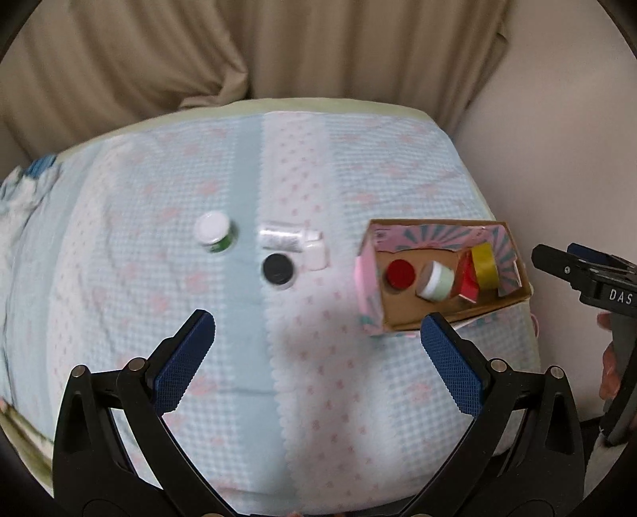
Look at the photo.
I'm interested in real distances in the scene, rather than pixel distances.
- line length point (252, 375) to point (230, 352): 0.05 meters
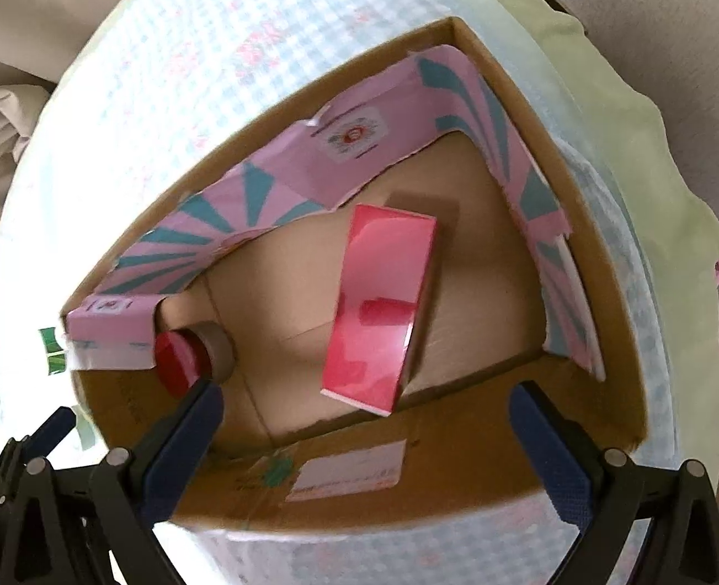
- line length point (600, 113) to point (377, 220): 0.17 meters
